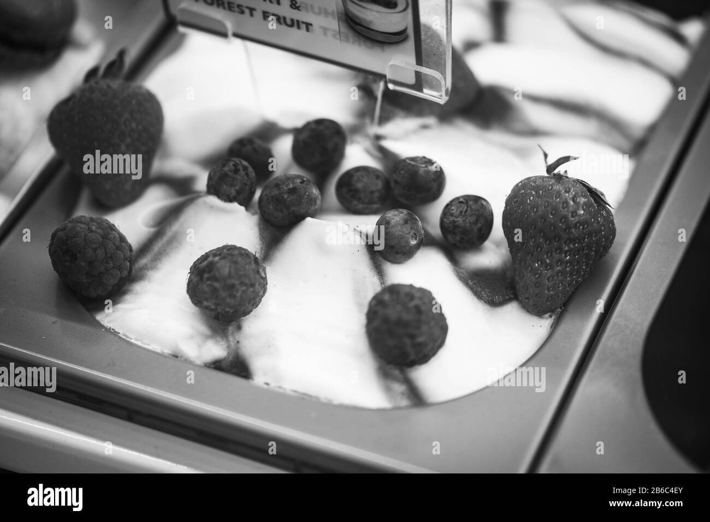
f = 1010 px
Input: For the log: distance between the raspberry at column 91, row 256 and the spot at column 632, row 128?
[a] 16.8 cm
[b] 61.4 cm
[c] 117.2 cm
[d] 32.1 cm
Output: [a]
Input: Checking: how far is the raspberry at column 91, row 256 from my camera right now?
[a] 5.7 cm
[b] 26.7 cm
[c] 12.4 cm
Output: [b]
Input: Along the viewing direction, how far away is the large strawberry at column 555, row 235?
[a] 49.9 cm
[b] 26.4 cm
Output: [b]
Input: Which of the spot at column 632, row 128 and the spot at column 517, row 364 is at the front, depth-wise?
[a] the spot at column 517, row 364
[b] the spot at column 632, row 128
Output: [a]
